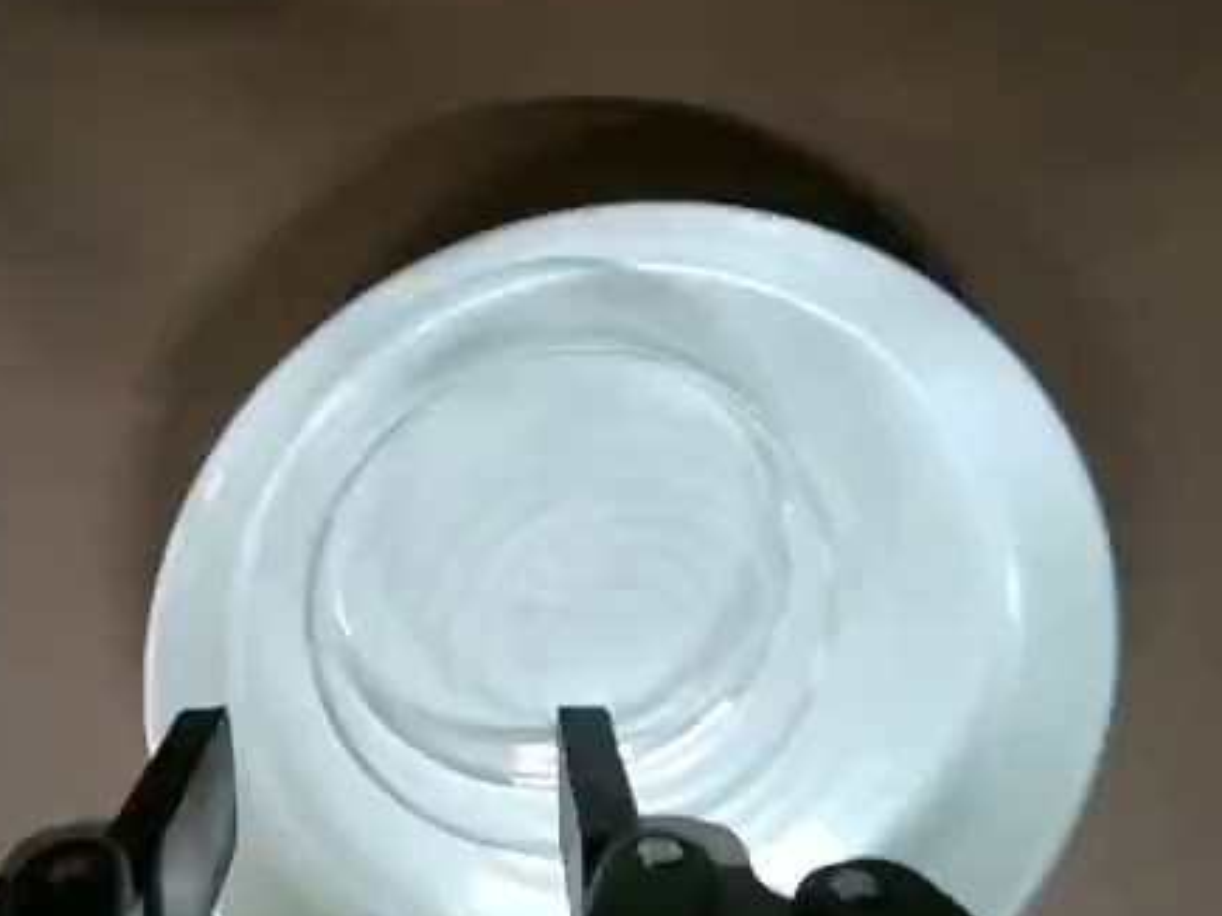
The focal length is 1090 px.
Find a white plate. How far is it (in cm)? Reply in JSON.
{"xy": [692, 470], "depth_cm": 21.0}
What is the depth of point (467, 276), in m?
0.192
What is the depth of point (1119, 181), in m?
0.209
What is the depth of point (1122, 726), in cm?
23.2
